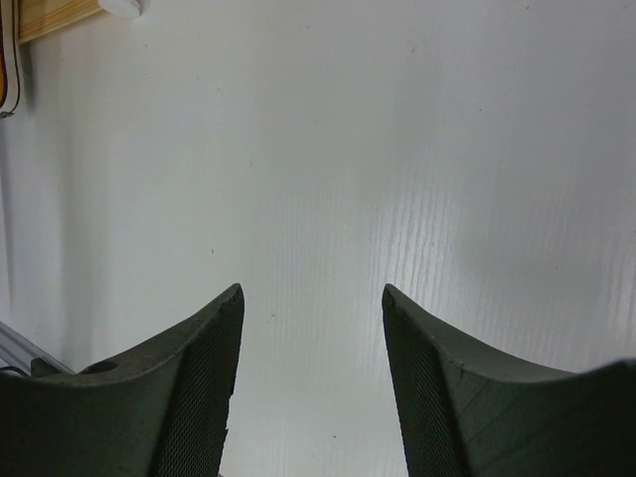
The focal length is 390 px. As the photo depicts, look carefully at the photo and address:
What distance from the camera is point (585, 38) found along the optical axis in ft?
0.592

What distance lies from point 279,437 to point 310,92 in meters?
0.264

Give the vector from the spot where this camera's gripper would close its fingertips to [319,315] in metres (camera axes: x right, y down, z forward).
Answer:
(0.004, 0.034, 0.129)

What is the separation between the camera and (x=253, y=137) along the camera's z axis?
0.990 feet

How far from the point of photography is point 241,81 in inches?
12.02

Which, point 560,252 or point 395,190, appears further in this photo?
point 395,190

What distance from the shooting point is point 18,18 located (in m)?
0.503

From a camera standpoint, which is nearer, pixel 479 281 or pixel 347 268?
pixel 479 281

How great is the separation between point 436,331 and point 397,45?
195mm

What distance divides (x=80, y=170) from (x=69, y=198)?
0.159ft

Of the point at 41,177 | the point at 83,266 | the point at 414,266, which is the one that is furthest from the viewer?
the point at 41,177

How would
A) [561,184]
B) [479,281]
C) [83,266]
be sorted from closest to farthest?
[561,184], [479,281], [83,266]

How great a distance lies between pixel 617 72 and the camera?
0.175 meters

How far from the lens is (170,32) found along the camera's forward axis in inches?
13.84

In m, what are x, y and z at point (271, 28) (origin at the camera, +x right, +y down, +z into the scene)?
(-0.033, -0.156, 0.285)

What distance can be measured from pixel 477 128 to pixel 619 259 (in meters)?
0.093

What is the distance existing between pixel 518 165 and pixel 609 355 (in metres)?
0.101

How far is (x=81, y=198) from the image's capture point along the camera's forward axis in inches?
18.35

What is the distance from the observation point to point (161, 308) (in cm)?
38.8

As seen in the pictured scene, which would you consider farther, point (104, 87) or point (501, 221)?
point (104, 87)

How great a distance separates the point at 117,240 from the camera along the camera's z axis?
1.401 feet

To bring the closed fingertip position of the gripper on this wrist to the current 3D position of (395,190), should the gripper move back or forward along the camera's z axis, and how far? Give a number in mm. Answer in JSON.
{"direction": "forward", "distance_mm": 90}

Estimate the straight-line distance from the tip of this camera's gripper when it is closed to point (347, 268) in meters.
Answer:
0.116

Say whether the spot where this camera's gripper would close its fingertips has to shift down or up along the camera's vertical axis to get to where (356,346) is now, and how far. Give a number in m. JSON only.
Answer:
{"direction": "down", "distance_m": 0.052}

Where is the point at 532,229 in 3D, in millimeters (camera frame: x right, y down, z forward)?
(111, -5, 198)

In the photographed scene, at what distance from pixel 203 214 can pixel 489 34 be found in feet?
0.824

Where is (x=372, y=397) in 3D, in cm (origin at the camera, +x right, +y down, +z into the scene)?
(3.7, 10.6, 25.8)
